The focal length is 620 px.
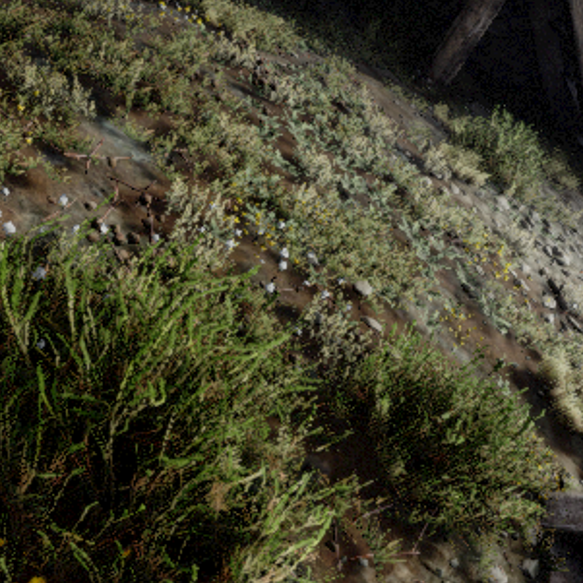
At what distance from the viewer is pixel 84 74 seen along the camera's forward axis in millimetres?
4754

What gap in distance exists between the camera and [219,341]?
3372 millimetres

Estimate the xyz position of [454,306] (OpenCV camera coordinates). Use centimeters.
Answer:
(132, 15, 494)

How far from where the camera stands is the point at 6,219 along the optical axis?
3.27m

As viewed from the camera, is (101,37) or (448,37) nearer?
(101,37)

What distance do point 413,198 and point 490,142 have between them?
9.85 ft

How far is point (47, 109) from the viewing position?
407 cm

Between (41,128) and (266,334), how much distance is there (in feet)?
5.89

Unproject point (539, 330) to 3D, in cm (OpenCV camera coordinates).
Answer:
(214, 35, 520)

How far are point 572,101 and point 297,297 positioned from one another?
8881 millimetres

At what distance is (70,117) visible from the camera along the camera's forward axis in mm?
4139

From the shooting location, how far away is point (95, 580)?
2.06 m

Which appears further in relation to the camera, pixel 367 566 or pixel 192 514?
pixel 367 566

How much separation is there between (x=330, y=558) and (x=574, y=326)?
4278 millimetres

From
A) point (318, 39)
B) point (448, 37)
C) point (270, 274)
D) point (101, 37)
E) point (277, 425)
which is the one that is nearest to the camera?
point (277, 425)

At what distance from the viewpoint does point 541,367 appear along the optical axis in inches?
194

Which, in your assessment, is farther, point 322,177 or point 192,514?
point 322,177

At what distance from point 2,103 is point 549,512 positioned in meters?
4.10

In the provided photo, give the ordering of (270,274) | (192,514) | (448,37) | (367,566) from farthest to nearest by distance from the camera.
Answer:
(448,37), (270,274), (367,566), (192,514)

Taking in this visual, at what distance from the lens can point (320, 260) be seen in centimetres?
446

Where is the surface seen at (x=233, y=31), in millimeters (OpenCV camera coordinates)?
(-564, -2596, 6782)

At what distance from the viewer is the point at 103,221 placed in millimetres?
3633

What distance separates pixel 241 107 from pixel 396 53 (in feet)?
14.0
